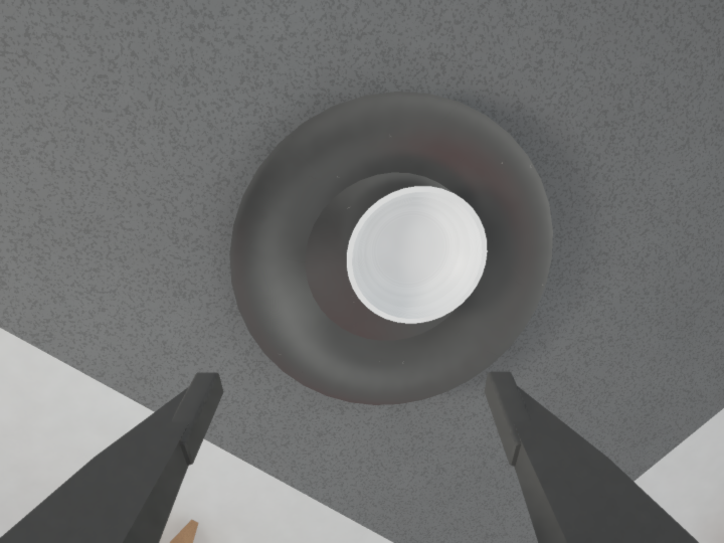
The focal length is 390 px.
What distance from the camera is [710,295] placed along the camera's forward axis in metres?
0.291

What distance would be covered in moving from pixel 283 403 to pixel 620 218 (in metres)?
0.261

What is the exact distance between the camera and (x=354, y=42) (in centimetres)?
20.8

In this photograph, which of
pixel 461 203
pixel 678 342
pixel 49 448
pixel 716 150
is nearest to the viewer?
pixel 461 203

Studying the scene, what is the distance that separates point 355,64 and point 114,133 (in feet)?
0.437

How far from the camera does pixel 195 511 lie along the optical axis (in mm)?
1424

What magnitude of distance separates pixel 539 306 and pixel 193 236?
0.232 m

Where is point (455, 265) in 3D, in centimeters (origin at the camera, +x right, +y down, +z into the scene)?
(5.8, -0.3, 24.5)

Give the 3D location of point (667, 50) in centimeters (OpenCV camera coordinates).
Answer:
(17.7, -12.8, 22.9)

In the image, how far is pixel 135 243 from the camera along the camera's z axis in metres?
0.229

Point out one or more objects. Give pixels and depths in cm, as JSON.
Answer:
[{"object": "plate", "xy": [319, 222], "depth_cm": 23.4}, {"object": "bowl", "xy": [416, 254], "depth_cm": 24.4}]

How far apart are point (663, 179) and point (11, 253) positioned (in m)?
0.398

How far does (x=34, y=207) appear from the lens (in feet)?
0.709

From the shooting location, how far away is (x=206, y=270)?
0.785 ft

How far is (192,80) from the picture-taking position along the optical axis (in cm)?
20.5

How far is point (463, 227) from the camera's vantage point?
0.233 meters

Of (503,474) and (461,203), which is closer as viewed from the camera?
(461,203)

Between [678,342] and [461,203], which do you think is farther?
[678,342]
